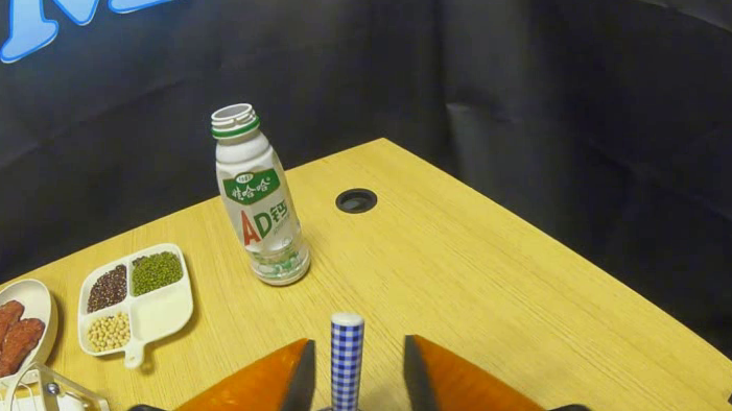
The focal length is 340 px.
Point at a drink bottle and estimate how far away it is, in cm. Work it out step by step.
Position in the image: (260, 201)
Opposite edges: (224, 206), (288, 185)
Size in pixels = √((288 − 224)² + (206 − 185)²) = 67 px
Real size ≈ 5.9 cm
Distance from the camera = focal length × real size / size in pixels = 340 × 5.9 / 67 = 29.9 cm
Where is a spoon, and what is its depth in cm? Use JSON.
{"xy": [345, 384], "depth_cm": 11.7}
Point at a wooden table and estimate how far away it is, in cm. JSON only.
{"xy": [522, 291], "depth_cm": 30.6}
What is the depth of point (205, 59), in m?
0.491
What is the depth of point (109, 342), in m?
0.256
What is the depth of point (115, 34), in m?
0.367
